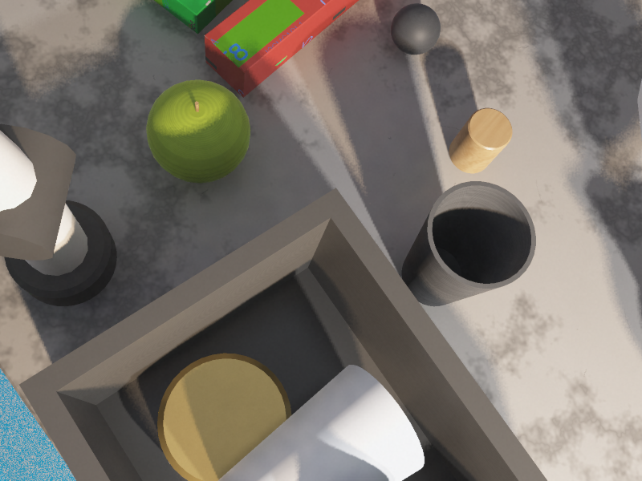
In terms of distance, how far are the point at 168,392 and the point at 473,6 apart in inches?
16.02

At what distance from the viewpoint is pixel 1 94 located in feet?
1.728

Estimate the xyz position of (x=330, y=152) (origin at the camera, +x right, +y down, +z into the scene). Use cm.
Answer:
(0.7, -6.8, 54.8)

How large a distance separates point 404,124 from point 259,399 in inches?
9.79

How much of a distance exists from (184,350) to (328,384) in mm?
114

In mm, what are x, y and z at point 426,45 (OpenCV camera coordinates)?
(83, -154, 557)

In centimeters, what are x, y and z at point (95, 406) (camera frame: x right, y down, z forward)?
(-14.9, 10.9, 46.4)

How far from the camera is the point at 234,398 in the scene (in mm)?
450

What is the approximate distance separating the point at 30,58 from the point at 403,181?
30.1 centimetres

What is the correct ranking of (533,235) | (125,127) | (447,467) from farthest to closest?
(125,127) > (447,467) > (533,235)

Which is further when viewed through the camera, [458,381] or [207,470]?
[207,470]

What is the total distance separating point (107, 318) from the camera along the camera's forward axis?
1.610ft

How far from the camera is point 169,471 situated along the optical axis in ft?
1.526

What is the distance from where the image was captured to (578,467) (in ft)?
1.653

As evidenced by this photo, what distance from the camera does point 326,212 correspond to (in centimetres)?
40.6

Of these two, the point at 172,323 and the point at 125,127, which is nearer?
the point at 172,323

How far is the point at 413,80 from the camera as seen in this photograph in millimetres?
576

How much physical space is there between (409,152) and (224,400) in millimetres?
242

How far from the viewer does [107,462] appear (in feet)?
1.235

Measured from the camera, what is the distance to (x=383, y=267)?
1.316ft

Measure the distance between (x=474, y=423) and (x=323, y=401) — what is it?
0.289 feet

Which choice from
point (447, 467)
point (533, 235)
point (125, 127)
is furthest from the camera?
point (125, 127)

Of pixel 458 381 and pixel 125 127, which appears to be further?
pixel 125 127
